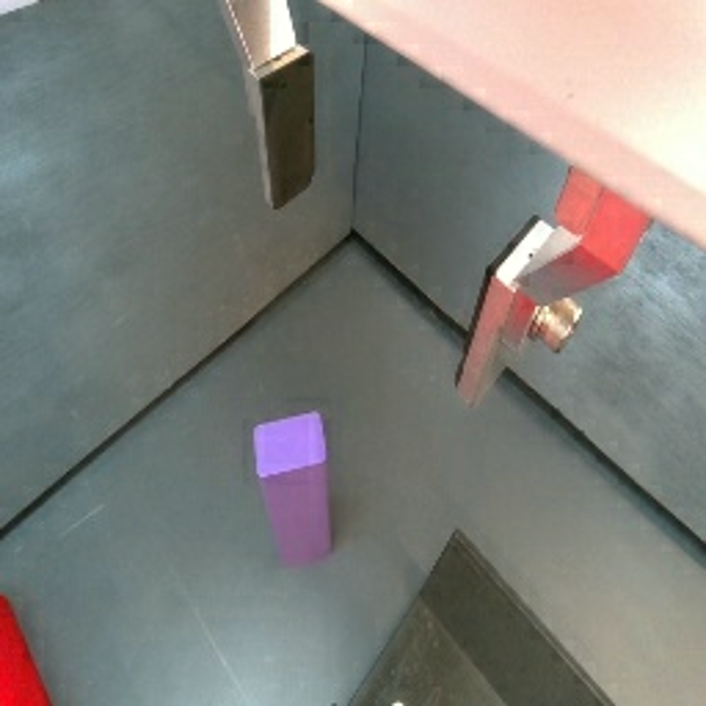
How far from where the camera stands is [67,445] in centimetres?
29.4

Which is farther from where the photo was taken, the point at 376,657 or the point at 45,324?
the point at 45,324

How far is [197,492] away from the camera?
298 millimetres

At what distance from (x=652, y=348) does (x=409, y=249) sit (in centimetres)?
18.8

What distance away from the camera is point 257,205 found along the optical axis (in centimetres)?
35.7

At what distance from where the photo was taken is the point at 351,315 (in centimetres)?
37.3

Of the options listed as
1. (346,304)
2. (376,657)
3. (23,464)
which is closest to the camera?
(376,657)

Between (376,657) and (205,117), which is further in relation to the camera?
(205,117)

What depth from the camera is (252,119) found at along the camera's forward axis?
0.348m

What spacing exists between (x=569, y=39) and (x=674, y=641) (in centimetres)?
30.0

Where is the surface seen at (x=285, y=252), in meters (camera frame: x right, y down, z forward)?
(-0.051, -0.068, 0.375)

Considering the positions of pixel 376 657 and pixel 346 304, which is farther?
pixel 346 304

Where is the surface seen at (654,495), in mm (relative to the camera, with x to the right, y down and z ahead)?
(208, 70, 287)

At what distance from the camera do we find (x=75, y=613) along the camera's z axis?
0.260m

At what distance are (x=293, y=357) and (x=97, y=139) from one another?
178 millimetres

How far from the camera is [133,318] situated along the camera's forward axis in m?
0.312

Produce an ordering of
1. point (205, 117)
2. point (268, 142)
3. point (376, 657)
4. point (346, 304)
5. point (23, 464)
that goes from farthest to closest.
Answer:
1. point (346, 304)
2. point (205, 117)
3. point (23, 464)
4. point (376, 657)
5. point (268, 142)

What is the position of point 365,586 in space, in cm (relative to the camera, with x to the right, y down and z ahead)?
(1.3, 10.8, 27.0)

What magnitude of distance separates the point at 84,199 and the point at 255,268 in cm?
12.7

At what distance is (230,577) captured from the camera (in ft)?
0.891

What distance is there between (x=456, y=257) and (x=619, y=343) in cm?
12.7

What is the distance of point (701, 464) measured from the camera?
0.904ft

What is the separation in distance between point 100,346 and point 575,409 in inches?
13.41
